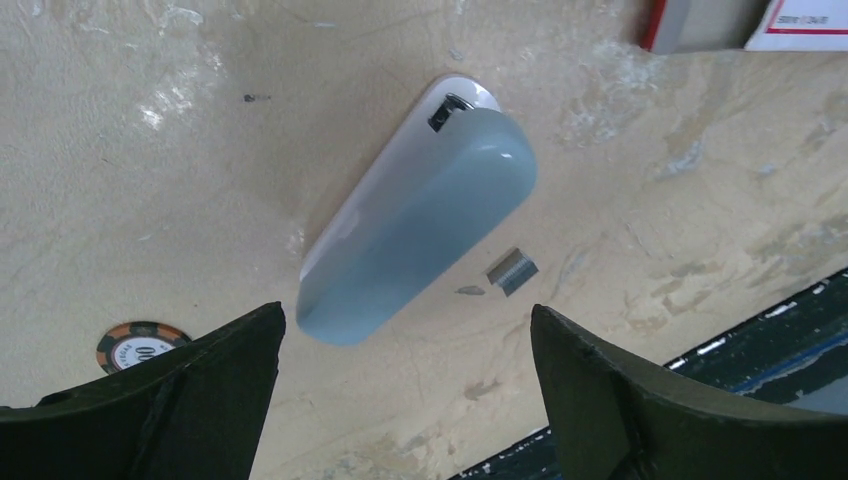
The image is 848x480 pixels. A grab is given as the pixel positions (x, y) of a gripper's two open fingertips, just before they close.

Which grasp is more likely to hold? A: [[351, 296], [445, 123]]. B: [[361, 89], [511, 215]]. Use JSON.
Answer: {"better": "B", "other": "too_narrow"}

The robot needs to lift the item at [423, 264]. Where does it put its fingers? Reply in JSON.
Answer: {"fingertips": [[298, 160], [469, 265]]}

